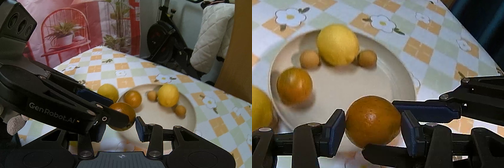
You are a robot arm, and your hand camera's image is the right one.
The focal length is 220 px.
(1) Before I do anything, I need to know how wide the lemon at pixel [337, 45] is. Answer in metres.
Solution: My estimate is 0.056m.
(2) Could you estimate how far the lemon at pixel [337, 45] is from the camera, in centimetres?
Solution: I'd estimate 28.5cm.
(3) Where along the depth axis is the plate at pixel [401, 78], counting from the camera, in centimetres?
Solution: The camera is 32.5cm from the plate at pixel [401, 78].
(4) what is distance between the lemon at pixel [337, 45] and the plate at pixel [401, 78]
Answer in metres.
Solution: About 0.107m, straight-line.
